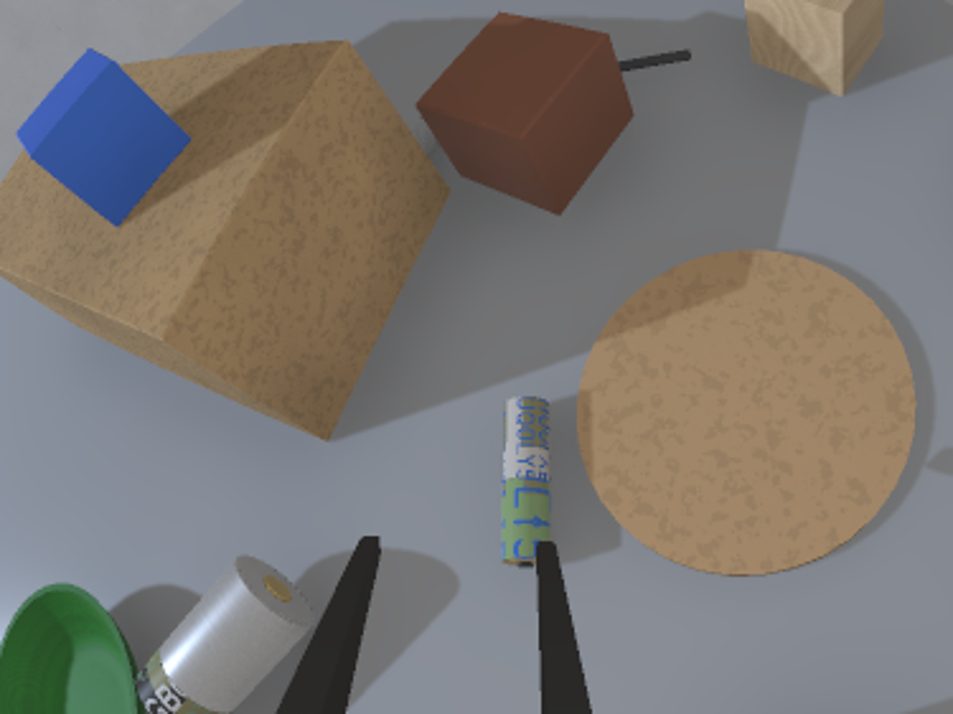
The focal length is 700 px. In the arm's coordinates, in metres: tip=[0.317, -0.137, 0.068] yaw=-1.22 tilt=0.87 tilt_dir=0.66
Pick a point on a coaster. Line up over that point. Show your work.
Coaster: at (745, 412)
Going straight down, the gripper lands at: (546, 583)
Gap right in the picture ≈ 0.062 m
Gap up in the picture ≈ 0.045 m
Picture right, in the arm's axes = (cos(yaw), sin(yaw)) = (cos(-1.22), sin(-1.22)) = (0.344, -0.939)
Picture up, in the arm's axes = (-sin(yaw), cos(yaw)) = (0.939, 0.344)
Move = gap right × picture right + gap up × picture up = 0.062 × (0.344, -0.939) + 0.045 × (0.939, 0.344) = (0.064, -0.043) m
Target = tip + move = (0.317, -0.137) + (0.064, -0.043) = (0.381, -0.180) m
Length of the move = √(0.064² + (-0.043)²) = 0.077 m
Lined up to begin with (within 0.02 m)? 0.077 ≥ 0.02, so no
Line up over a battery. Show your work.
Battery: at (524, 481)
Going straight down, the gripper lands at: (546, 583)
Gap right in the picture ≈ -0.002 m
Gap up in the picture ≈ 0.029 m
Picture right, in the arm's axes = (cos(yaw), sin(yaw)) = (cos(-1.22), sin(-1.22)) = (0.344, -0.939)
Picture up, in the arm's axes = (-sin(yaw), cos(yaw)) = (0.939, 0.344)
Move = gap right × picture right + gap up × picture up = -0.002 × (0.344, -0.939) + 0.029 × (0.939, 0.344) = (0.027, 0.012) m
Target = tip + move = (0.317, -0.137) + (0.027, 0.012) = (0.344, -0.125) m
Length of the move = √(0.027² + 0.012²) = 0.030 m
Lined up to begin with (within 0.02 m)? 0.030 ≥ 0.02, so no
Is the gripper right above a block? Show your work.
Block: at (529, 107)
Going straight down, the gripper lands at: (546, 583)
Gap right in the picture ≈ 0.009 m, ignoring height (the point only appears left of the landing spot because of the viewpoint)
Gap up in the picture ≈ 0.144 m
Picture right, in the arm's axes = (cos(yaw), sin(yaw)) = (cos(-1.22), sin(-1.22)) = (0.344, -0.939)
Picture up, in the arm's axes = (-sin(yaw), cos(yaw)) = (0.939, 0.344)
Move = gap right × picture right + gap up × picture up = 0.009 × (0.344, -0.939) + 0.144 × (0.939, 0.344) = (0.138, 0.041) m
Target = tip + move = (0.317, -0.137) + (0.138, 0.041) = (0.455, -0.096) m
Length of the move = √(0.138² + 0.041²) = 0.144 m
Lined up (within 0.02 m)? 0.144 ≥ 0.02, so no
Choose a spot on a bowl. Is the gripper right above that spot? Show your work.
Bowl: at (67, 710)
Going straight down, the gripper lands at: (546, 583)
Gap right in the picture ≈ -0.210 m
Gap up in the picture ≈ -0.067 m
Picture right, in the arm's axes = (cos(yaw), sin(yaw)) = (cos(-1.22), sin(-1.22)) = (0.344, -0.939)
Picture up, in the arm's axes = (-sin(yaw), cos(yaw)) = (0.939, 0.344)
Move = gap right × picture right + gap up × picture up = -0.210 × (0.344, -0.939) + (-0.067) × (0.939, 0.344) = (-0.135, 0.174) m
Target = tip + move = (0.317, -0.137) + (-0.135, 0.174) = (0.182, 0.037) m
Length of the move = √((-0.135)² + 0.174²) = 0.220 m
Lined up (within 0.02 m)? 0.220 ≥ 0.02, so no
